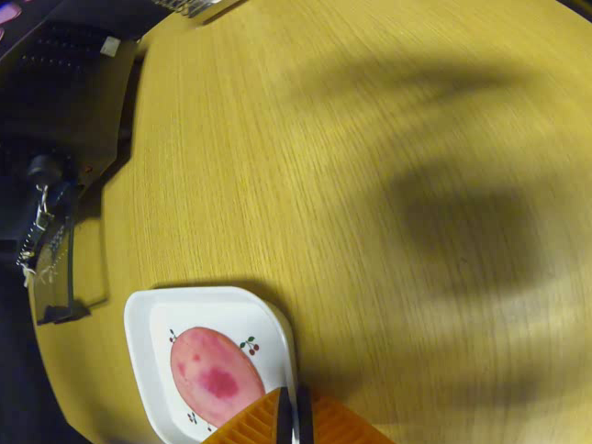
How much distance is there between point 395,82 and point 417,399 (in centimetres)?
19.7

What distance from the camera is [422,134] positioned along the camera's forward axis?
136 mm

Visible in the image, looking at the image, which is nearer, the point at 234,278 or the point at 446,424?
the point at 446,424

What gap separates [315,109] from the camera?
0.167m

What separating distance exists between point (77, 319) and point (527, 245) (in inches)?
18.16

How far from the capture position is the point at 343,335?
0.136 m

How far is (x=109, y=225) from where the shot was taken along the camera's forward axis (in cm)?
25.7

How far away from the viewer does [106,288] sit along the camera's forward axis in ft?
0.819

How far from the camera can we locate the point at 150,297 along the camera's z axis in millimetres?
189

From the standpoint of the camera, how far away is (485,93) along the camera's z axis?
12.1 cm

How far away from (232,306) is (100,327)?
0.216m

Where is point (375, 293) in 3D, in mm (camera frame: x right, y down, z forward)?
(38, 38, 133)

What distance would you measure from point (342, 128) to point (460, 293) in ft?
0.376

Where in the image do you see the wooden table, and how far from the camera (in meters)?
[438, 156], 0.131 meters

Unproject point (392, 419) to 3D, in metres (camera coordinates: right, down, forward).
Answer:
(0.051, 0.115, 0.114)

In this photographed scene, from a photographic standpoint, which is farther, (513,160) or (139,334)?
(139,334)

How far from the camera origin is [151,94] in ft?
0.864
